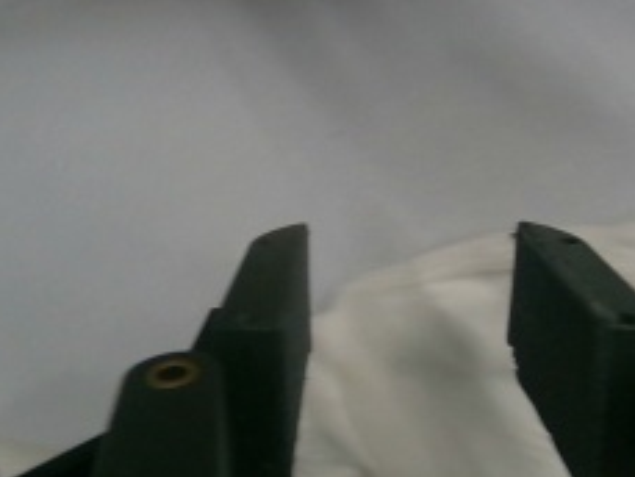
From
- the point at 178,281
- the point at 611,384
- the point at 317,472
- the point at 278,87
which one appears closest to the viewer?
the point at 611,384

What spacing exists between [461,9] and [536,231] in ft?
0.371

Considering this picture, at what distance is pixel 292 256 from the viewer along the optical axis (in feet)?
0.304

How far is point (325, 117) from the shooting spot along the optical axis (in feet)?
0.554

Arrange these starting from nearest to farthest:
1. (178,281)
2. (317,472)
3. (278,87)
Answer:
(317,472), (178,281), (278,87)

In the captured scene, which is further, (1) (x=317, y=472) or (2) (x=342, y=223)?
(2) (x=342, y=223)

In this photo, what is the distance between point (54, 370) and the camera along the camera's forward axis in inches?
5.65

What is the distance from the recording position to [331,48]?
0.593ft

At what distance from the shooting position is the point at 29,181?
16.9cm

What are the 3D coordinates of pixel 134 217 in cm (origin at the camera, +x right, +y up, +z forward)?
(-4.7, 0.5, 16.0)

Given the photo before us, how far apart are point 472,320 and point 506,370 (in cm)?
1.3

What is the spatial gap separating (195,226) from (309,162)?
0.034 metres

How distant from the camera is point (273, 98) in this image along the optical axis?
0.174 m

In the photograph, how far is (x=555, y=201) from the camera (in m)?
0.149

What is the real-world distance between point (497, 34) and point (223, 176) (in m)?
0.092

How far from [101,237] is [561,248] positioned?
0.381ft

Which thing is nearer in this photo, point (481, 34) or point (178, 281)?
point (178, 281)

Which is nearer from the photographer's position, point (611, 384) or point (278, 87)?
point (611, 384)

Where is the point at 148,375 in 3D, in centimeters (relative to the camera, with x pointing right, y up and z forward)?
(-1.8, -1.5, 6.8)

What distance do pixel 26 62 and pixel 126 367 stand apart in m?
0.107

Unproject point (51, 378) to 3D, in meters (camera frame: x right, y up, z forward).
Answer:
(-0.061, -0.032, 0.143)

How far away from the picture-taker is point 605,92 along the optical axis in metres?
0.163

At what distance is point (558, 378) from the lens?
8.0 centimetres
